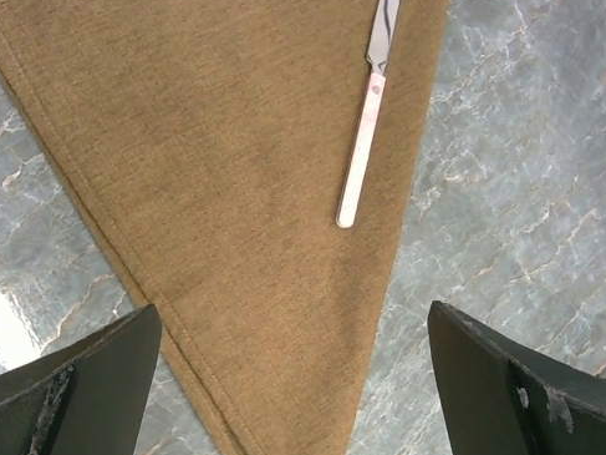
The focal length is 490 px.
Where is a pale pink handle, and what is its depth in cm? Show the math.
Location: (347, 210)
Edge pixels: (343, 227), (380, 73)
Span in the image = √((380 - 343)² + (227 - 73)²) = 158 px
True span ≈ 12.0 cm
Distance from the camera = focal length · true span / span in the image = 490 · 12.0 / 158 = 37.2 cm
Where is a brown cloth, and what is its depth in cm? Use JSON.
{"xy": [189, 89], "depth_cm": 30.7}
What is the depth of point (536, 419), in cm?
8.4
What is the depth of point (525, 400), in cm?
8.8
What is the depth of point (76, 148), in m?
0.281
